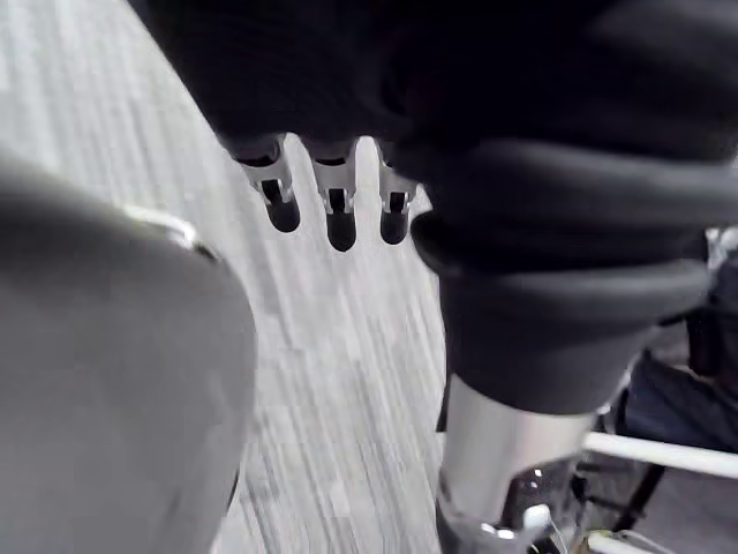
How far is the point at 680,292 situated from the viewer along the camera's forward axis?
65mm

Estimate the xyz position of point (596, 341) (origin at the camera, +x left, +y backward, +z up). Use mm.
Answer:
(-43, -69, -10)

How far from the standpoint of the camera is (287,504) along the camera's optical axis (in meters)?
0.597

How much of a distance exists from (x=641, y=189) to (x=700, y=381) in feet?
4.233

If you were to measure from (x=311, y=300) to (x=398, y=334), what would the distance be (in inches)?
8.64

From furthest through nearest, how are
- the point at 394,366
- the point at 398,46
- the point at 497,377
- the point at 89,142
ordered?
the point at 394,366, the point at 89,142, the point at 497,377, the point at 398,46

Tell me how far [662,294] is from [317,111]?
85 mm

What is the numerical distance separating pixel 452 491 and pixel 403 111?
116 mm

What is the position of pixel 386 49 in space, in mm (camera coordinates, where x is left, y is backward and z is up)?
(-1, -62, 43)

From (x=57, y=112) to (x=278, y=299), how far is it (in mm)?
382

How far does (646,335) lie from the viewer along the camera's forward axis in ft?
0.245

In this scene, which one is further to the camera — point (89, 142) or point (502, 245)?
point (89, 142)

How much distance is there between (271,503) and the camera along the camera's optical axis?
581mm

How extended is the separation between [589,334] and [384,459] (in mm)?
741

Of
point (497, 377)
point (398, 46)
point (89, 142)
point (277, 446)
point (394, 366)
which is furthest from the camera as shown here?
point (394, 366)

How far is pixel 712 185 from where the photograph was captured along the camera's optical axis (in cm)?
5.4

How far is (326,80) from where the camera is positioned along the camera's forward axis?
0.076 metres

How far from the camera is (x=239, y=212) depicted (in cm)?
57.7

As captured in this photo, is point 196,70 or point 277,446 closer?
point 196,70

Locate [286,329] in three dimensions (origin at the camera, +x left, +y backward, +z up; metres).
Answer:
(0.163, -0.616, -0.073)

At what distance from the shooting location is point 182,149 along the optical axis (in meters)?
0.531

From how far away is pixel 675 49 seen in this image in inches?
1.66
